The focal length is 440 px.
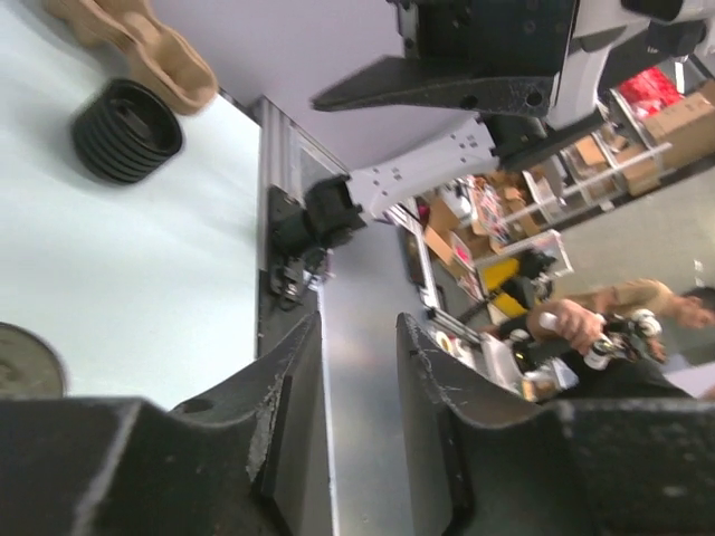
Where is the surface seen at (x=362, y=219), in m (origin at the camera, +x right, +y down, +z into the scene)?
(0.001, -0.070, 0.590)

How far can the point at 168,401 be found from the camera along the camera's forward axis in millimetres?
425

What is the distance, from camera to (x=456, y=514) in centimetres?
7.3

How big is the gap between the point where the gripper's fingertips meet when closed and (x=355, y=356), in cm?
58.1

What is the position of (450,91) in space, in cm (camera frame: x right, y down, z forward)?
(4.7, -9.4, 22.7)

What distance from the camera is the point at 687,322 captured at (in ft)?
6.992

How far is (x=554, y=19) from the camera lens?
0.212 metres

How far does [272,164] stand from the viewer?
73.9 centimetres

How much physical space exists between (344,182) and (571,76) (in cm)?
29.6

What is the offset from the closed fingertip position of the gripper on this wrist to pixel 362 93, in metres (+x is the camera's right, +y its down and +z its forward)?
(0.002, -0.108, 0.071)

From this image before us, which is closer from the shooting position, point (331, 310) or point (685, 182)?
point (331, 310)

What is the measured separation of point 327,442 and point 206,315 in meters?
0.237

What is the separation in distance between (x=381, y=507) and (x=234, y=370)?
30.7cm

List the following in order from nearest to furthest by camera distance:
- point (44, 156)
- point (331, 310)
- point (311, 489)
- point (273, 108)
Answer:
1. point (44, 156)
2. point (311, 489)
3. point (331, 310)
4. point (273, 108)

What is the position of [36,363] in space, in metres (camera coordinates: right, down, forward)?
(-0.209, 0.059, 0.277)

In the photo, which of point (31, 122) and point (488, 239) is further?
point (488, 239)

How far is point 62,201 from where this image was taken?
0.416m

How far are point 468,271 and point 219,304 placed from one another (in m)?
3.212

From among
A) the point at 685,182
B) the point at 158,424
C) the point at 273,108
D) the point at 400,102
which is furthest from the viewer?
the point at 685,182

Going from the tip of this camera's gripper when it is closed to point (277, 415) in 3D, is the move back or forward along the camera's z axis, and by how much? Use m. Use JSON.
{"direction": "back", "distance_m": 0.063}

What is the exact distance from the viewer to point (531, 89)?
226 millimetres

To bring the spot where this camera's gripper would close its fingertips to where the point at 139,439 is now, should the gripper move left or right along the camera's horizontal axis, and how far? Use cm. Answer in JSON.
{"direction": "left", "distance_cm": 1.9}

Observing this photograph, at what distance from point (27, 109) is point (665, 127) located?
159.18 inches

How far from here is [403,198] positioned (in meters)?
0.588

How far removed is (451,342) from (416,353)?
97.0 centimetres

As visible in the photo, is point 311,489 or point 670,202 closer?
point 311,489

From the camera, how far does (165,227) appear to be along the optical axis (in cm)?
50.7
